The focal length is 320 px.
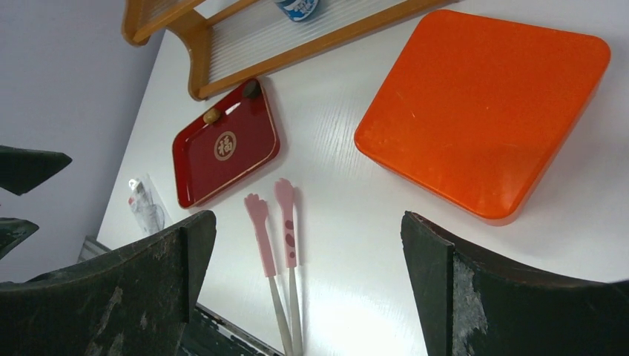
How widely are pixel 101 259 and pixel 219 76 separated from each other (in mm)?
610

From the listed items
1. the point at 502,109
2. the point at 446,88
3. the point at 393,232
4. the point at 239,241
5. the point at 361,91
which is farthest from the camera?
the point at 239,241

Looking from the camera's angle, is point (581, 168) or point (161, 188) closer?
point (581, 168)

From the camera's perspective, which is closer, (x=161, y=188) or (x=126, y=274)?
(x=126, y=274)

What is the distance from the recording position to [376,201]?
414 millimetres

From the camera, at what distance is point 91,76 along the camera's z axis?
0.726 metres

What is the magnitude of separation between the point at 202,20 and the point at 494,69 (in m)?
0.593

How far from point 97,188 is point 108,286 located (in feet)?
2.790

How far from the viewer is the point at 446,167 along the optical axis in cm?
31.5

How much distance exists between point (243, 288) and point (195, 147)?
29.4 cm

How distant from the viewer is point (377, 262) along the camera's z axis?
15.56 inches

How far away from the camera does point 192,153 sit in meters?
0.629

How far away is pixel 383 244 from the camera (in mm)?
397

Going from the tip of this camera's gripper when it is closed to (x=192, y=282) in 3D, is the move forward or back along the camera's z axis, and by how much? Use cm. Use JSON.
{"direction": "back", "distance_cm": 2.7}

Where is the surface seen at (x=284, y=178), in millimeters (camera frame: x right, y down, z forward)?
(-56, 3, 501)

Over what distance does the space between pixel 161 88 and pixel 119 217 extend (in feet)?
1.018

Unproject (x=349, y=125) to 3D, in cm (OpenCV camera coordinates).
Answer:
(4.2, -7.2, 45.9)

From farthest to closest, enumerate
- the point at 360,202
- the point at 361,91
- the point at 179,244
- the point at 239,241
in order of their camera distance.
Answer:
the point at 239,241, the point at 361,91, the point at 360,202, the point at 179,244

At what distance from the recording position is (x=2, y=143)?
2.036 feet

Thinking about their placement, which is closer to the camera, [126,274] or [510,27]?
[126,274]

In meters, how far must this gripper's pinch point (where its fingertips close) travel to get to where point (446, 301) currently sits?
0.071

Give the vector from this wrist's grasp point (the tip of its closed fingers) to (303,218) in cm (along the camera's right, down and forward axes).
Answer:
(-2.0, 4.2, 31.7)

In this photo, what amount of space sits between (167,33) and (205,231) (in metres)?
0.828

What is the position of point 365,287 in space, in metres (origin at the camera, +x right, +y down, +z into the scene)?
(0.055, 0.137, 0.397)

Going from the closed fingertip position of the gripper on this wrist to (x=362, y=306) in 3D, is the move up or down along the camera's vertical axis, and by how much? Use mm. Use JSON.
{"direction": "down", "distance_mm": 141}

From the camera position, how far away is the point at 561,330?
0.055 m

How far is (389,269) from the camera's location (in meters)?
0.387
